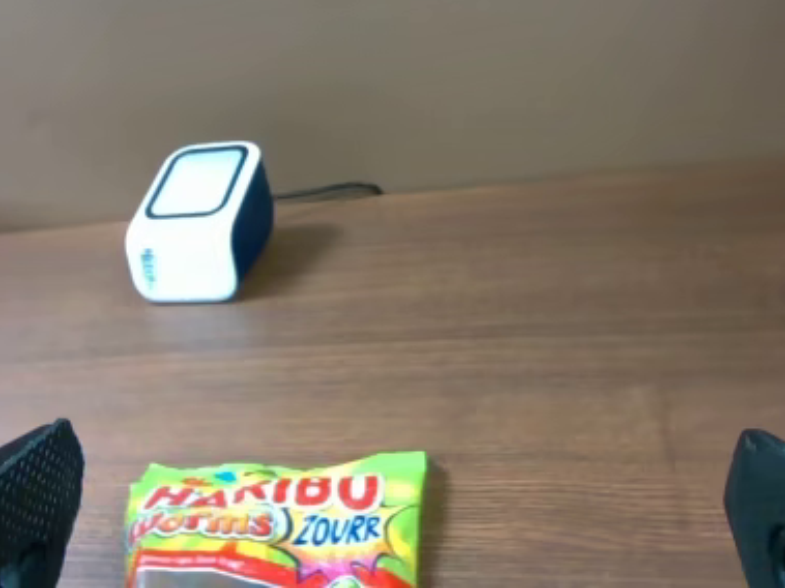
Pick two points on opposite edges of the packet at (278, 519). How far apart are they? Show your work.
Real span ~ 12.6 cm
Opposite edges: (127, 519), (419, 519)
Span in the image = 419 - 127 = 292 px
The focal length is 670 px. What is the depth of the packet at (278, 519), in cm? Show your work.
Depth = focal length * real span / span in the image = 670 * 12.6 / 292 = 28.9 cm
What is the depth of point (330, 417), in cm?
38.1
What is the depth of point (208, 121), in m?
0.64
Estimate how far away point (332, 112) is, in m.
0.62
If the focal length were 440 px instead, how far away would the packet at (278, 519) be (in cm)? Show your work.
Depth = focal length * real span / span in the image = 440 * 12.6 / 292 = 19.0 cm
